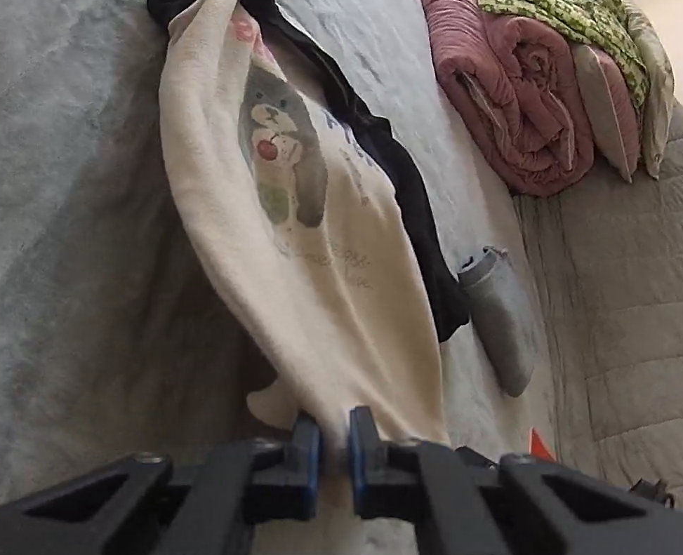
### Please compute the straight-line distance between the surface at 407,95 and the surface at 4,115. In mm, please. Digits only.
663

### Which is the more distant of the surface at 166,493 and the surface at 4,115?
surface at 4,115

### Camera-to-surface at 268,469 range in mm? Digits only.
99

### Is the surface at 512,146 less than 600 mm from the camera? Write 1 for yes and 0 for no.
0

### Depth of the surface at 620,233 from the viewer in mm? Digits only.
1168

### Which of the surface at 407,95 and the surface at 626,163 is at the greater distance from the camera?
surface at 626,163

### In three-dimensional space, how far apart are the surface at 626,163 and the surface at 166,493 in mm? Digits only.
1392

